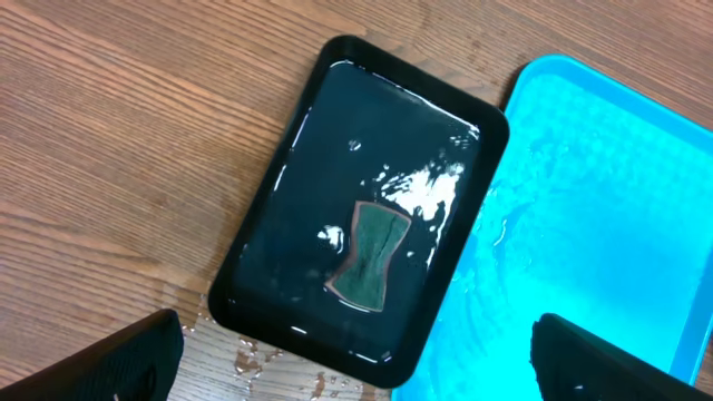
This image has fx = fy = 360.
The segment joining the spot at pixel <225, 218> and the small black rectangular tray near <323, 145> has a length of 11.4 cm.
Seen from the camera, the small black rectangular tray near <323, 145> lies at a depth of 34.5 cm.
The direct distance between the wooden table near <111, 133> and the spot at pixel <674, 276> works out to 59.2 cm.
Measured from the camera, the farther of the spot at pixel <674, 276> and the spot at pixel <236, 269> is the spot at pixel <674, 276>.
